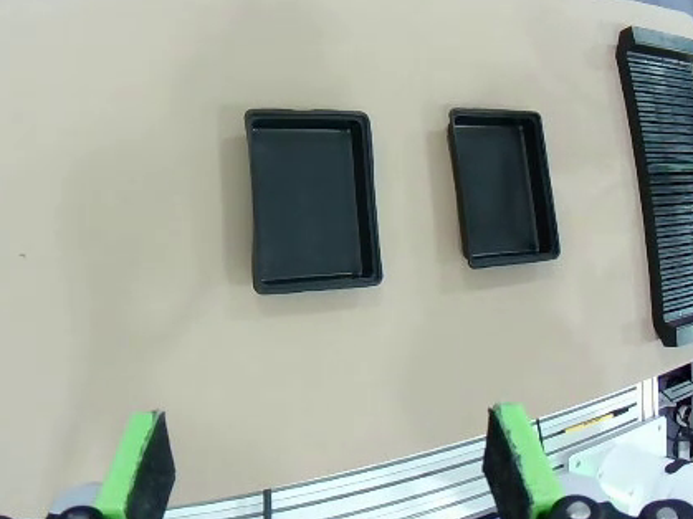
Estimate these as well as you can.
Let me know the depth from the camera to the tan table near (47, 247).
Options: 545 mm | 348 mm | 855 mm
545 mm
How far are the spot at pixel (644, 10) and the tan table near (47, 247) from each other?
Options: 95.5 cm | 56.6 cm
95.5 cm
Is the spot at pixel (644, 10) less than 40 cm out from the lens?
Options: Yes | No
No
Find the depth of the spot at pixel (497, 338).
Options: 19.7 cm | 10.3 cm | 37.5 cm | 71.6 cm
71.6 cm
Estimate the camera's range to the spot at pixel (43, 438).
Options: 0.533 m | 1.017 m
0.533 m
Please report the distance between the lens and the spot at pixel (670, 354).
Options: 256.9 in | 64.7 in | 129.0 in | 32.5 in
32.5 in
